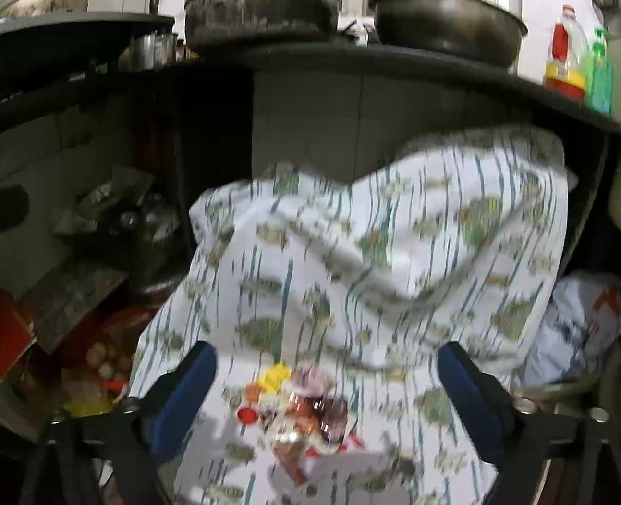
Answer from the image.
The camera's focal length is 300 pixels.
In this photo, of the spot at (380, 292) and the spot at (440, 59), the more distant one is the spot at (380, 292).
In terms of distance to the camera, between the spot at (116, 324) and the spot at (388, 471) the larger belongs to the spot at (116, 324).
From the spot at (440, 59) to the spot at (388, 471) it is 20.7 in.
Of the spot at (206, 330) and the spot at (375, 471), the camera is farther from the spot at (206, 330).
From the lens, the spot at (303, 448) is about 13.1 in away.
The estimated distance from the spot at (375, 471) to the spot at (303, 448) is 4.0 in.
